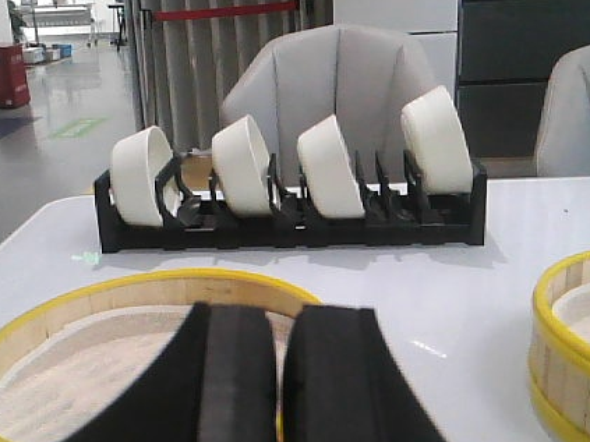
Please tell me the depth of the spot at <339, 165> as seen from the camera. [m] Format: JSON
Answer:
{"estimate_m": 0.696}
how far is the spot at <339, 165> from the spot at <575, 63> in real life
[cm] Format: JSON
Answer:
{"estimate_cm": 57.1}
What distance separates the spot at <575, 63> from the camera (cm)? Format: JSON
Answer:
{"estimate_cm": 106.9}
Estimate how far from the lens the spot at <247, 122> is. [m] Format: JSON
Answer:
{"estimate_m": 0.749}
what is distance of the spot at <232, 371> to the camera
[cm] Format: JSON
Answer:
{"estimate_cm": 9.5}
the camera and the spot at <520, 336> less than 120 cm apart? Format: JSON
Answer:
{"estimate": true}
